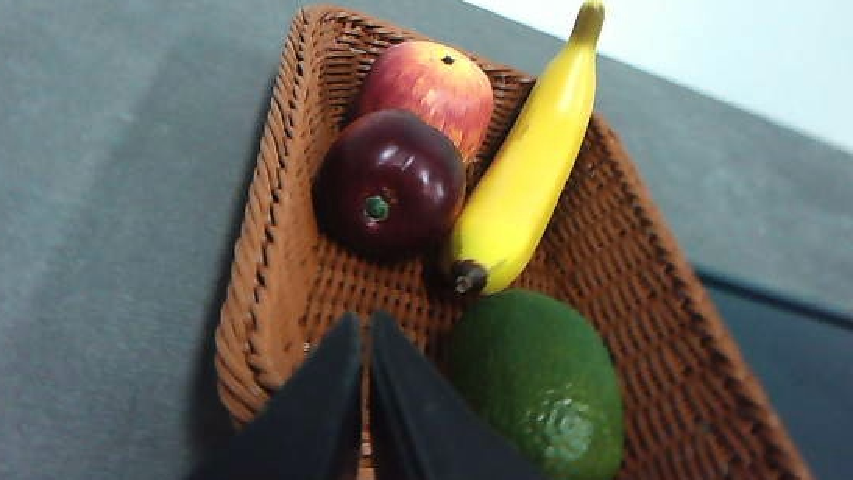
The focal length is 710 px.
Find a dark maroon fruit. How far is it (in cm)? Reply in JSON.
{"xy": [390, 181], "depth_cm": 28.9}
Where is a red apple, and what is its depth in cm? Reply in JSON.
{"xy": [424, 77], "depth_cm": 34.4}
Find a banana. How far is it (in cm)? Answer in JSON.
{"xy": [498, 231], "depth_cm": 30.1}
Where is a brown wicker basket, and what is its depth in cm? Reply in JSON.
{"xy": [713, 462], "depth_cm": 24.9}
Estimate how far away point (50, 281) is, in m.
0.253
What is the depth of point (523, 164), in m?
0.349
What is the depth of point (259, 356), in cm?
18.3
